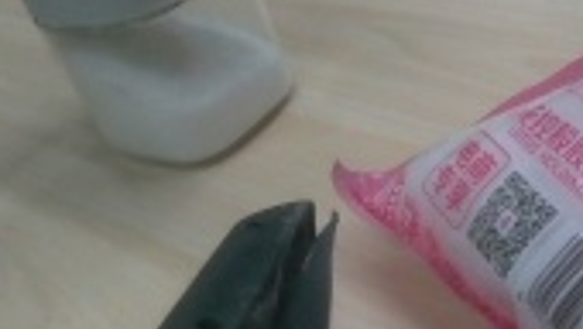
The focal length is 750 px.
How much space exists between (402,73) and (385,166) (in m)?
0.065

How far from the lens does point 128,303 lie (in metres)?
0.267

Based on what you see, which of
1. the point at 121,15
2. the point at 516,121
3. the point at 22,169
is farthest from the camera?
the point at 22,169

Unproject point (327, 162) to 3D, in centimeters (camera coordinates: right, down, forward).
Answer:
(1.5, -0.1, 29.2)

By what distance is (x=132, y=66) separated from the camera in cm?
29.7

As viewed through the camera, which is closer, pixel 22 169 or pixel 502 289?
pixel 502 289

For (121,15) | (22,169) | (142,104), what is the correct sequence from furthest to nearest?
(22,169)
(142,104)
(121,15)

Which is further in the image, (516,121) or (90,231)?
(90,231)

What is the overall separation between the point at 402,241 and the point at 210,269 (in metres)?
0.145

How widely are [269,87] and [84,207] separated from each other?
89 mm

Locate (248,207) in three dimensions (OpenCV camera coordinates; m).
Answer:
(-0.015, 0.016, 0.286)

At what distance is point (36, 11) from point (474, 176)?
18.6 centimetres

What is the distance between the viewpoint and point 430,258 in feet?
0.673

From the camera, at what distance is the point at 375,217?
0.746ft

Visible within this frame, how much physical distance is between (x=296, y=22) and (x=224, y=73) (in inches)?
4.07

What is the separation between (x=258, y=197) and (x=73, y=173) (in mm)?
100

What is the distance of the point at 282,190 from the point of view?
28.8 cm

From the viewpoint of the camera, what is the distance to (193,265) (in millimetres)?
271

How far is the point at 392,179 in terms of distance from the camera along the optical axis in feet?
0.738

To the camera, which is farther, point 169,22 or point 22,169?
point 22,169

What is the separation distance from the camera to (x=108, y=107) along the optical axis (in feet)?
1.039

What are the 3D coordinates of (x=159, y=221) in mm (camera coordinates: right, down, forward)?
(-48, 22, 298)

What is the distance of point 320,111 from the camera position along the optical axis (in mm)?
324
